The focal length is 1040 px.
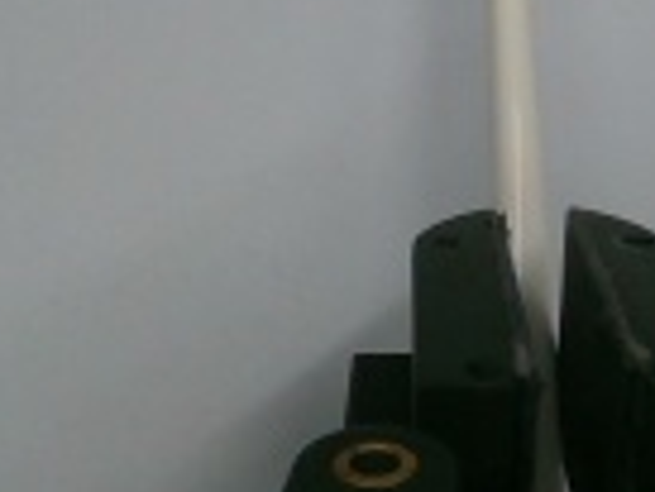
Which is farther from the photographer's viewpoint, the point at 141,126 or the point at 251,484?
the point at 141,126

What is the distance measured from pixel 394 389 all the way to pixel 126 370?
52 mm

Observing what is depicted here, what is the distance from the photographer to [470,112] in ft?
0.493

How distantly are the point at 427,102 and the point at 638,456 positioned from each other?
3.39 inches

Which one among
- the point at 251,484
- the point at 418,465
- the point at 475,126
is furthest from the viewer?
the point at 475,126

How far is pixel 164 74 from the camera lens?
15.6 cm

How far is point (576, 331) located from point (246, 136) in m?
0.071

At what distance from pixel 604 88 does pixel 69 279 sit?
0.081 metres

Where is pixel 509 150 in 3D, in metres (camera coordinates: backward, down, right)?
(-0.135, -0.013, 0.024)

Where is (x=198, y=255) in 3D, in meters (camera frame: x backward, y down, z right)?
(-0.139, 0.001, -0.017)

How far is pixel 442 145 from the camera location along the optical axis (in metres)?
0.147

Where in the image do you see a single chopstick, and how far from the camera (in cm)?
(513, 88), 14.4 cm

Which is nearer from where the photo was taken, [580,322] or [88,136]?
[580,322]

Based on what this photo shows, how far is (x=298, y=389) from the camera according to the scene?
0.129m

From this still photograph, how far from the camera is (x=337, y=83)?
15.4 cm

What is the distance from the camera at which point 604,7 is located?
0.526 feet

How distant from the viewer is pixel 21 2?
0.163m

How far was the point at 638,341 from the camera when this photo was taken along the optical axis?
0.078m
